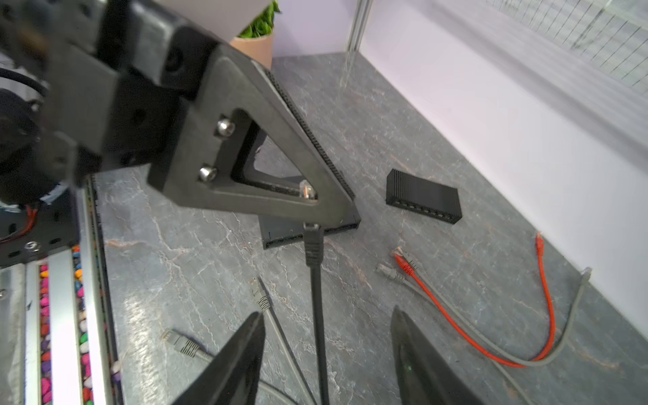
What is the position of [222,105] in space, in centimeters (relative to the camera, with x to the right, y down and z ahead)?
(-4.1, -3.2, 8.8)

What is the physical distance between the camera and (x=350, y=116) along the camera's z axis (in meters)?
0.557

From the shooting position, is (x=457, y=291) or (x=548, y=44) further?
(x=548, y=44)

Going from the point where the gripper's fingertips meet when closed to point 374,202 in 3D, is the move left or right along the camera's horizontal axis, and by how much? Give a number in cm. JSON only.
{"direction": "right", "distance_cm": 9.0}

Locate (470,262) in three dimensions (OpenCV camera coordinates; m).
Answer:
(0.254, 0.113, 0.404)

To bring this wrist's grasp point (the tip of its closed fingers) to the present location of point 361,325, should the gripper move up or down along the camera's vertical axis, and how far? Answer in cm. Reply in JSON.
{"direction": "down", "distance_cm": 11.8}

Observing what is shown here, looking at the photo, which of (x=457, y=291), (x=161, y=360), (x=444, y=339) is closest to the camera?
(x=161, y=360)

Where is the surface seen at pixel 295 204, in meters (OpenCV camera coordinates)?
(-0.015, 0.004, 0.107)

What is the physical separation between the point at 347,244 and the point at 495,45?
1.644ft

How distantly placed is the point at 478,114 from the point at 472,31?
171 millimetres

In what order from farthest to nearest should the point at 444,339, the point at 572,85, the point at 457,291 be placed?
the point at 572,85 > the point at 457,291 > the point at 444,339

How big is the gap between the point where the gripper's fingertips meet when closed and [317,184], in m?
0.056

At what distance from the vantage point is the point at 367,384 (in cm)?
27.7

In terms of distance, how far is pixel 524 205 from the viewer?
19.86 inches

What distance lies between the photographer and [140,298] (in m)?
0.277

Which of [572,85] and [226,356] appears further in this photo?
[572,85]

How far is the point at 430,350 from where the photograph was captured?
7.0 centimetres

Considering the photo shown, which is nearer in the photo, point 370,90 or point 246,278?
point 246,278

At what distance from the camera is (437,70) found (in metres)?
0.587

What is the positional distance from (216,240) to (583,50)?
560 mm

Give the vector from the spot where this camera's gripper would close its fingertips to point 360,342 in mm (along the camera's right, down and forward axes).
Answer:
(45, 132, 207)

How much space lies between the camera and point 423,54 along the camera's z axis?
606mm

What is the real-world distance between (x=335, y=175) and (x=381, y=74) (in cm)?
69.7

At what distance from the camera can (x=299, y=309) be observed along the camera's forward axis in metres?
0.306

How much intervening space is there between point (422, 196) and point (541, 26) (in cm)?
28.6

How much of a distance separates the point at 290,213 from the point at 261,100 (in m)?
0.048

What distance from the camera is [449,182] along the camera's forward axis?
50.7 centimetres
